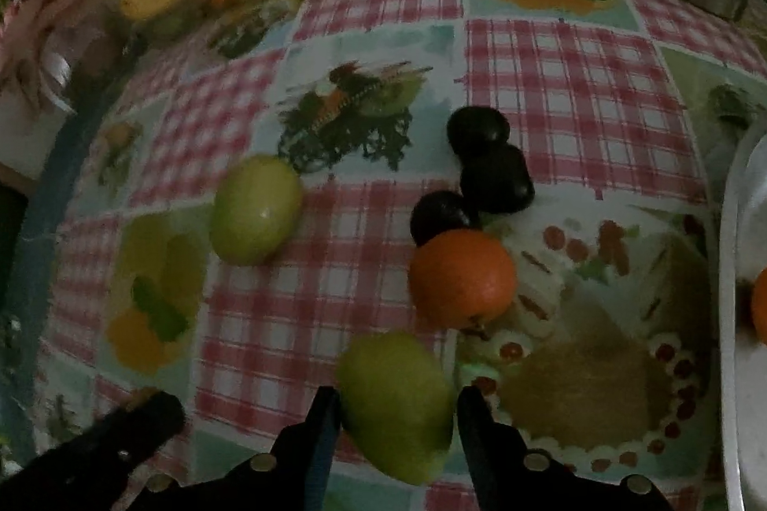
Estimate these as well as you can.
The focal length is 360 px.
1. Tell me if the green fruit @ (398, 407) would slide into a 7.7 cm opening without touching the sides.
Yes.
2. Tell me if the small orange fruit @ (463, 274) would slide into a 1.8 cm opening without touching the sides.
No.
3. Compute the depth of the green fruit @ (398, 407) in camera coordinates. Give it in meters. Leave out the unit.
0.096
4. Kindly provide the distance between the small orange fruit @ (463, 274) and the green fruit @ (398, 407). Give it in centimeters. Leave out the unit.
4.4
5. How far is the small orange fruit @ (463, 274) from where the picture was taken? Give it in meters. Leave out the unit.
0.107
